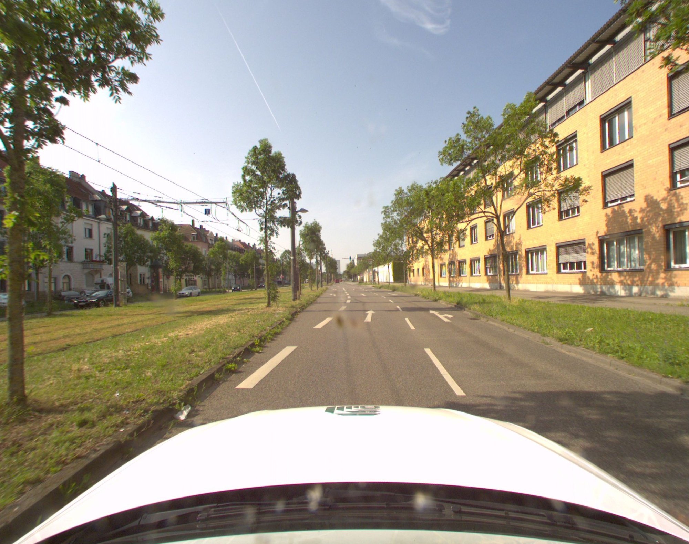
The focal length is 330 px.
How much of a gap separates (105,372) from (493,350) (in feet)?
24.1

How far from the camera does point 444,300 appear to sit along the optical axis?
2123cm

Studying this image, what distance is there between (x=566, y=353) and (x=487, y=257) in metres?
28.5

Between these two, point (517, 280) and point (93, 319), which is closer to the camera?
point (93, 319)

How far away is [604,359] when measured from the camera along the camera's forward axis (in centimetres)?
599

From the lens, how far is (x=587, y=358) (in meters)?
6.39

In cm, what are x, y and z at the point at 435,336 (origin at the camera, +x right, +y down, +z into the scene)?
(245, 174, 895)

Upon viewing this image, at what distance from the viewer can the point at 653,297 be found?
1574cm

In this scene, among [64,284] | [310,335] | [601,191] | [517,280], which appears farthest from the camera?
[64,284]

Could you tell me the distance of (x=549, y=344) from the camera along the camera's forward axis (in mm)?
7778

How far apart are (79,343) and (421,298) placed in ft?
73.5

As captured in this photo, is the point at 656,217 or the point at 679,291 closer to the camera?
the point at 679,291

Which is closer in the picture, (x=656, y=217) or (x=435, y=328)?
(x=435, y=328)

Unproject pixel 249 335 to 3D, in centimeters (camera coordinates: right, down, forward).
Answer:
(-240, 159, 843)

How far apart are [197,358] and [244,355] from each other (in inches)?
39.3

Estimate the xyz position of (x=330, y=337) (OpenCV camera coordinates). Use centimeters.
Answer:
(-37, 175, 891)

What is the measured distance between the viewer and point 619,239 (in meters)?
18.3

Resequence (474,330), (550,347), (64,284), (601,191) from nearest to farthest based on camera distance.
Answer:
(550,347), (474,330), (601,191), (64,284)

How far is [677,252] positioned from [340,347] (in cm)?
1733

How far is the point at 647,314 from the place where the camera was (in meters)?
9.87

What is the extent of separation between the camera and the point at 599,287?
19.0 m

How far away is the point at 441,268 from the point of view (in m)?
49.1

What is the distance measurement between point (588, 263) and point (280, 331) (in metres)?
19.3
